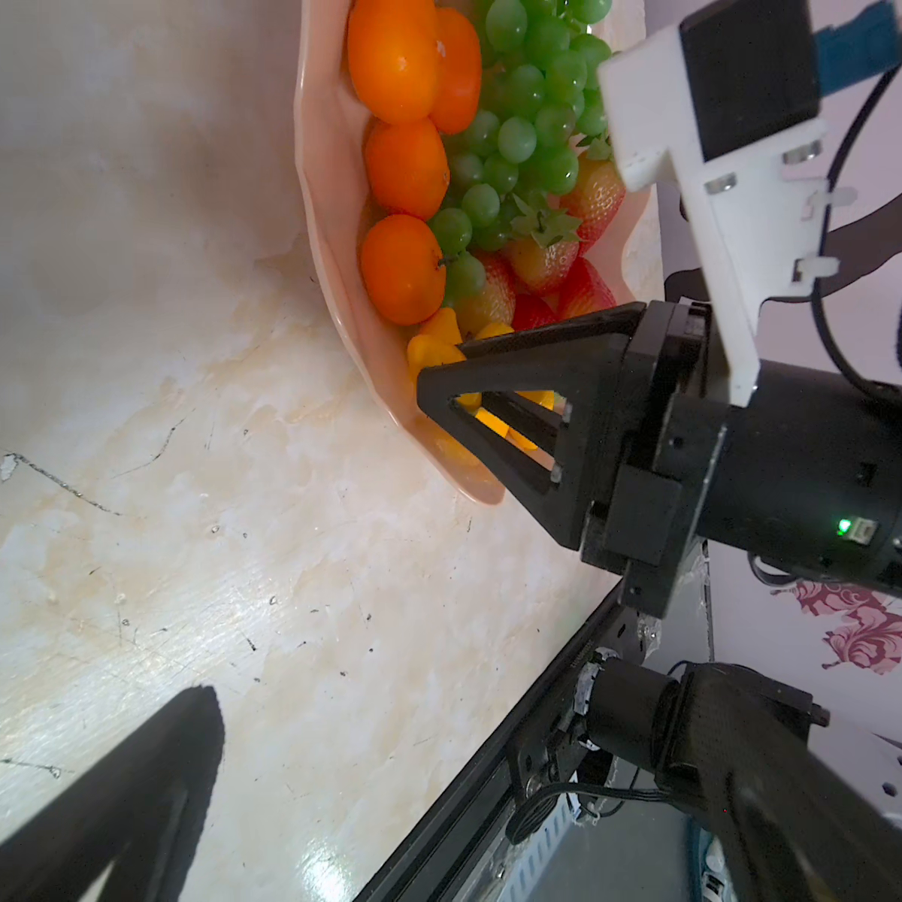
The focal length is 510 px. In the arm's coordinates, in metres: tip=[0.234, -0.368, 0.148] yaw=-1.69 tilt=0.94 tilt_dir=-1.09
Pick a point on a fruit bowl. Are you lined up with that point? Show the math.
Fruit bowl: at (333, 120)
Where the gripper would land, going straight down: (179, 583)
Gap right in the image ≈ 0.039 m
Gap up in the image ≈ 0.159 m
Image right, in the arm's axes = (cos(yaw), sin(yaw)) = (cos(-1.69), sin(-1.69)) = (-0.119, -0.993)
Image up, in the arm's axes = (-sin(yaw), cos(yaw)) = (0.993, -0.119)
Move = gap right × image right + gap up × image up = 0.039 × (-0.119, -0.993) + 0.159 × (0.993, -0.119) = (0.153, -0.058) m
New position = tip + move = (0.234, -0.368) + (0.153, -0.058) = (0.387, -0.426) m
Length of the move = √(0.153² + (-0.058)²) = 0.164 m
Lined up (within 0.02 m)? 0.164 ≥ 0.02, so no
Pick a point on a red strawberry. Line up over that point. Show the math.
Red strawberry: at (583, 292)
Where the gripper would land, going straight down: (179, 583)
Gap right in the image ≈ 0.190 m
Gap up in the image ≈ 0.124 m
Image right, in the arm's axes = (cos(yaw), sin(yaw)) = (cos(-1.69), sin(-1.69)) = (-0.119, -0.993)
Image up, in the arm's axes = (-sin(yaw), cos(yaw)) = (0.993, -0.119)
Move = gap right × image right + gap up × image up = 0.190 × (-0.119, -0.993) + 0.124 × (0.993, -0.119) = (0.101, -0.203) m
New position = tip + move = (0.234, -0.368) + (0.101, -0.203) = (0.335, -0.571) m
Length of the move = √(0.101² + (-0.203)²) = 0.227 m
Lined up before the move (within 0.02 m)? 0.227 ≥ 0.02, so no
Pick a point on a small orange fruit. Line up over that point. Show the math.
Small orange fruit: at (403, 267)
Where the gripper would land, going straight down: (179, 583)
Gap right in the image ≈ 0.072 m
Gap up in the image ≈ 0.114 m
Image right, in the arm's axes = (cos(yaw), sin(yaw)) = (cos(-1.69), sin(-1.69)) = (-0.119, -0.993)
Image up, in the arm's axes = (-sin(yaw), cos(yaw)) = (0.993, -0.119)
Move = gap right × image right + gap up × image up = 0.072 × (-0.119, -0.993) + 0.114 × (0.993, -0.119) = (0.105, -0.085) m
New position = tip + move = (0.234, -0.368) + (0.105, -0.085) = (0.339, -0.453) m
Length of the move = √(0.105² + (-0.085)²) = 0.135 m
Lined up before the move (within 0.02 m)? 0.135 ≥ 0.02, so no
